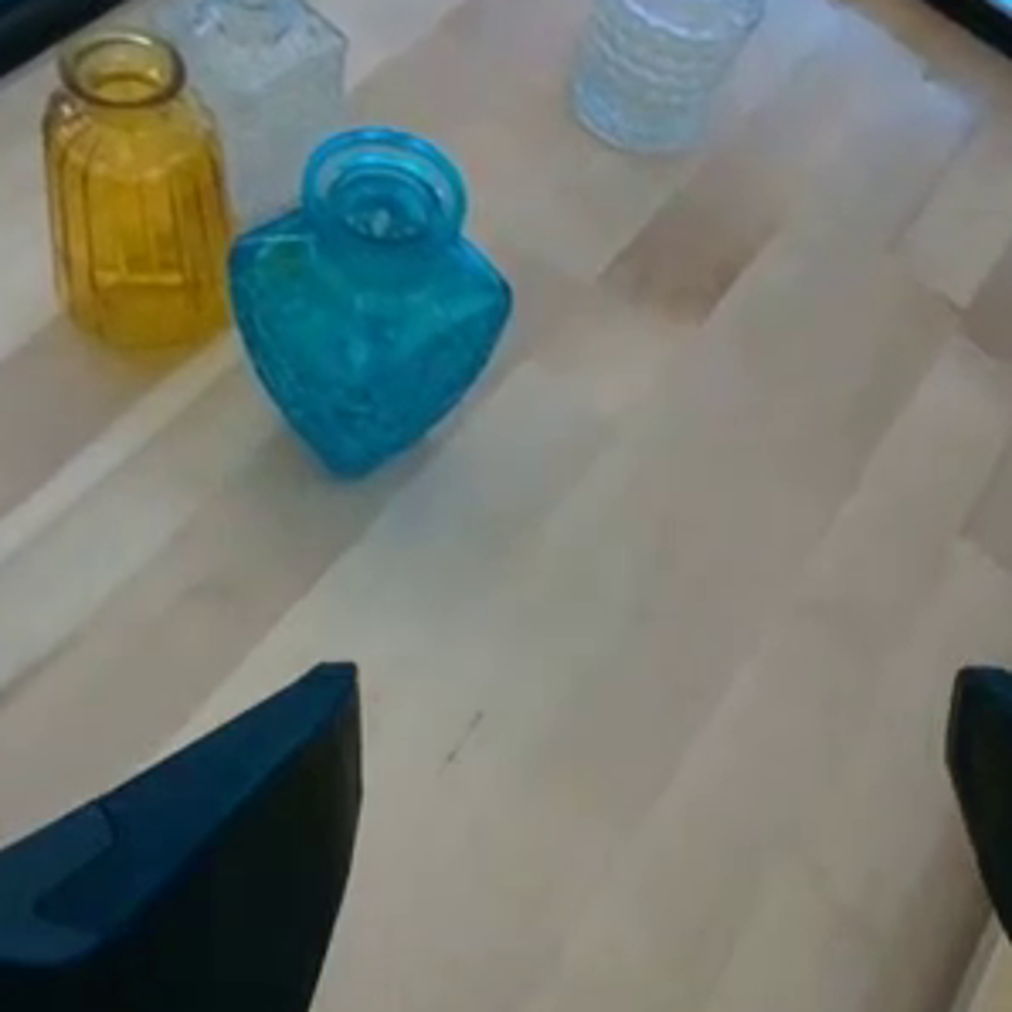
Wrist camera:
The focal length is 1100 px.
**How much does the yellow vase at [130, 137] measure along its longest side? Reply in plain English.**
The overall length of the yellow vase at [130, 137] works out to 11.0 cm.

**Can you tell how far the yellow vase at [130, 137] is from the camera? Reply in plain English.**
Seen from the camera, the yellow vase at [130, 137] lies at a depth of 33.9 cm.

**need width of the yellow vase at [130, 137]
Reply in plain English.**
Width-wise, the yellow vase at [130, 137] comes in at 5.4 cm.

